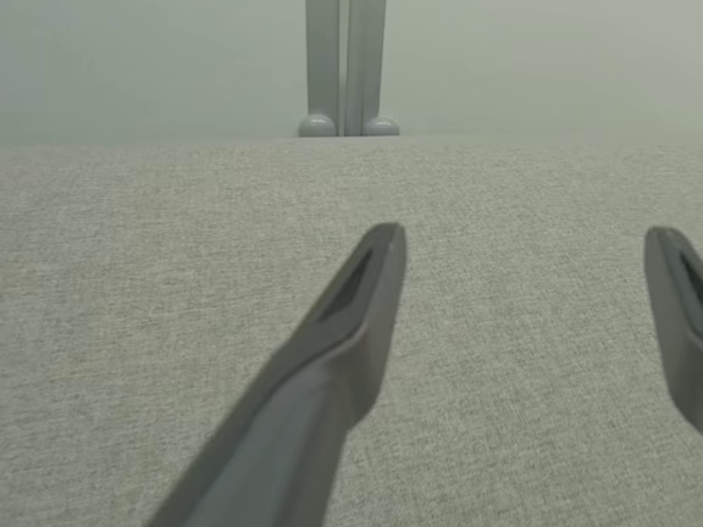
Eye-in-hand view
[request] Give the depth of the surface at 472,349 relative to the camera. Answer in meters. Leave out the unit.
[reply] 0.226
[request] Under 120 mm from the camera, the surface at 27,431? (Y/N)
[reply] N
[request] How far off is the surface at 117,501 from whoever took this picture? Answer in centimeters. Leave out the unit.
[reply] 18.8
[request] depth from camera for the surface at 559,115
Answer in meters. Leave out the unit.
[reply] 0.710
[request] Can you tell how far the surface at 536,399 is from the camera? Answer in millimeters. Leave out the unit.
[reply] 207
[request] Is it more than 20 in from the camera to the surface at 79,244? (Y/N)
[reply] N
